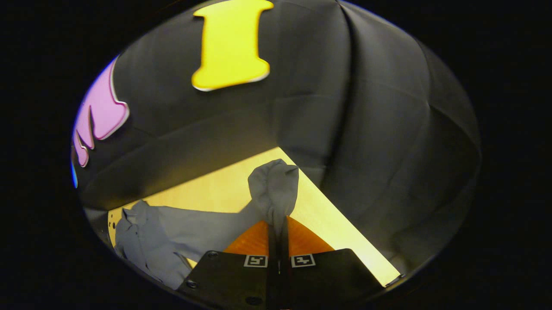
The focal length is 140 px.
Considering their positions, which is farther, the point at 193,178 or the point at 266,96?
the point at 193,178

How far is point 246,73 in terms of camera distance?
0.286m

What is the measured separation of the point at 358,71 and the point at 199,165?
26.77 inches

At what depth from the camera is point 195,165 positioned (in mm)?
412

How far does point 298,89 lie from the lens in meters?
0.412

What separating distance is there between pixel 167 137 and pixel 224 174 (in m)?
0.259

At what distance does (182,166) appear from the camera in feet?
1.260

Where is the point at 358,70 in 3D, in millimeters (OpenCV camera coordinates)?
(288, -354, 330)

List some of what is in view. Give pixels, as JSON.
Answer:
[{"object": "wooden table", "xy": [336, 232]}]

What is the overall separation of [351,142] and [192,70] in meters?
0.580

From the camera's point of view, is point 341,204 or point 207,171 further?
point 341,204

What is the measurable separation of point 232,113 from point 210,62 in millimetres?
183

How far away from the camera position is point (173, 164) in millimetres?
355

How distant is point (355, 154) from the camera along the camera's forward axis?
19.42 inches

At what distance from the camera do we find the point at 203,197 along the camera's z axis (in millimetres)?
403

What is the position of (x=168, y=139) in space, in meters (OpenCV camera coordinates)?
(-0.300, -0.060, 0.293)

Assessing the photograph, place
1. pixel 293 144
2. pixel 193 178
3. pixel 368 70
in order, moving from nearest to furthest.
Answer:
pixel 368 70, pixel 193 178, pixel 293 144

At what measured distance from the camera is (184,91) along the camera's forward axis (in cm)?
23.7
